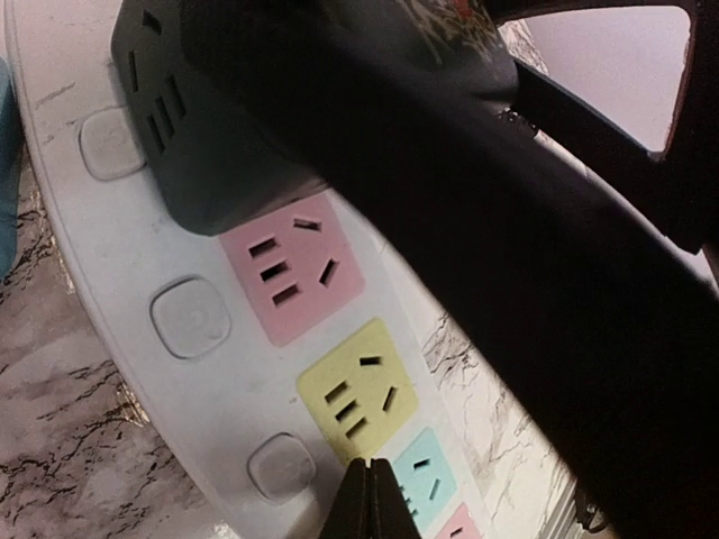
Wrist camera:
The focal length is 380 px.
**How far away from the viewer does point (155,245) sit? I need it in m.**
0.071 meters

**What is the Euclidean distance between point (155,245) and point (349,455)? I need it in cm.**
7.2 centimeters

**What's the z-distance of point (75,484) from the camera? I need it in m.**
0.071 meters

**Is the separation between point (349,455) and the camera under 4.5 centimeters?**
no

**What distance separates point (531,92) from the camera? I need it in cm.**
6.9 centimeters

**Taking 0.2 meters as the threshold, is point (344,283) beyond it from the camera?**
no

